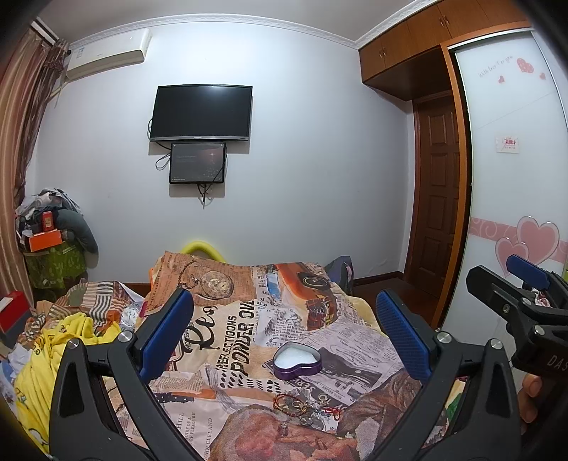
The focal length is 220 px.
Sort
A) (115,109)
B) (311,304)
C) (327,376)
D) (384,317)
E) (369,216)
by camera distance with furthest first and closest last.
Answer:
(369,216) > (115,109) > (311,304) > (327,376) > (384,317)

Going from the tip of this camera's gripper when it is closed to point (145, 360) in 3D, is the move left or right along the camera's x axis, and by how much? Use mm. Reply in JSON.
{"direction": "left", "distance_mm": 51}

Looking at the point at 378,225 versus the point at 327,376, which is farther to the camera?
the point at 378,225

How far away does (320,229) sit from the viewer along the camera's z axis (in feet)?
6.04

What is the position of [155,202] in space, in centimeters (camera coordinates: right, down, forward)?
(-94.9, -19.1, 139.3)

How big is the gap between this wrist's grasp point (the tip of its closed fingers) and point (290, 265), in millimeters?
933

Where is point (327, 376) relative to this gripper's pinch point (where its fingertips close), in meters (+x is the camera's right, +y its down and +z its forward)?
(0.087, 0.265, 0.231)

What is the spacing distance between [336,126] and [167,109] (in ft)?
4.53

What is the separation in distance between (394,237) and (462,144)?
55.40 inches

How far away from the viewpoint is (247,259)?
1.69m

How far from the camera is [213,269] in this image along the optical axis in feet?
2.76

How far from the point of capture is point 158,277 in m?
0.73

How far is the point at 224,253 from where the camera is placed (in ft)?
5.33

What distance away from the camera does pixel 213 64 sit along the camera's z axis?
130.2 centimetres

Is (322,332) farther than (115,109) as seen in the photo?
No

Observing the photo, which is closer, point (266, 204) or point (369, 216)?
point (266, 204)

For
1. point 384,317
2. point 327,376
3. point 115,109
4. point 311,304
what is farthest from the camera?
point 115,109

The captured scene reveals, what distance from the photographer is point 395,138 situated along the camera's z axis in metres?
1.94

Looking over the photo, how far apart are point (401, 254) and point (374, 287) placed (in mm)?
544

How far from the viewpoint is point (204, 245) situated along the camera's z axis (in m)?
1.53

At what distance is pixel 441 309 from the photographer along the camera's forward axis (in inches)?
42.02

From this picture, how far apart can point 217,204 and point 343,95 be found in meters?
1.47

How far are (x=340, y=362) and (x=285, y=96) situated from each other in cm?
177.5

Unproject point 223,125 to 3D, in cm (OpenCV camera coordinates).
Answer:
(-43.2, -73.1, 138.6)

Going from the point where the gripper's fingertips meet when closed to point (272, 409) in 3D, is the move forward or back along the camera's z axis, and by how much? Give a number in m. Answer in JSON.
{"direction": "forward", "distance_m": 0.129}

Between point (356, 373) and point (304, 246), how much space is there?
1.48 meters

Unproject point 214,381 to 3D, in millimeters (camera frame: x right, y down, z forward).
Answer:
(-123, 268, 300)
